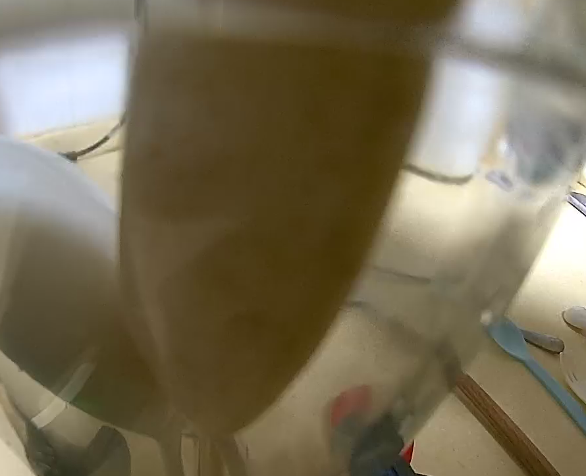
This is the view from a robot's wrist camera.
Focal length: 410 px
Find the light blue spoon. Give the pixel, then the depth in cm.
column 541, row 374, 20.0 centimeters
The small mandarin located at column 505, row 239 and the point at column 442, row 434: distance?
No small mandarin in this image.
